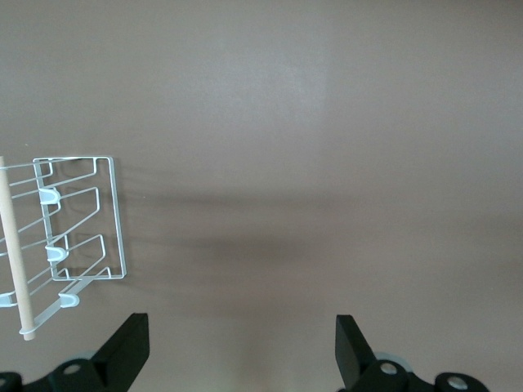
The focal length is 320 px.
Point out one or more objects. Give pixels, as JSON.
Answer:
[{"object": "rack", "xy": [77, 230]}]

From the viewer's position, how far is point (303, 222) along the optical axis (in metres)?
0.580

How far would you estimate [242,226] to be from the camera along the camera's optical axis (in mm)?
578

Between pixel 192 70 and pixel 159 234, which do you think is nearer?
pixel 192 70

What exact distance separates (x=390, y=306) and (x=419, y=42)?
1.580 feet

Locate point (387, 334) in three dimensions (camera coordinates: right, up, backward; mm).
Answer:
(248, -273, -636)

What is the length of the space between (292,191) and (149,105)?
0.284 metres

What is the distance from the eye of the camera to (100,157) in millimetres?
539

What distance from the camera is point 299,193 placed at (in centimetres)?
56.8

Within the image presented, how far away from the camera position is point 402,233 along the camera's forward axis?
58.9 centimetres

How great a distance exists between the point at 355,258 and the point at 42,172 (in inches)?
22.86

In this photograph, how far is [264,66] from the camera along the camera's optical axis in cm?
51.9

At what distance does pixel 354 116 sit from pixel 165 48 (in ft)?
1.087

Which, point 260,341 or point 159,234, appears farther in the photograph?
point 260,341

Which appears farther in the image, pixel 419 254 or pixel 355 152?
pixel 419 254

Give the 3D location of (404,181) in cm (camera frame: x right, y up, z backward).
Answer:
(25.2, 3.2, -56.8)

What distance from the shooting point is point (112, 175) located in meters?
0.548

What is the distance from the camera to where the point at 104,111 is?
0.528 metres
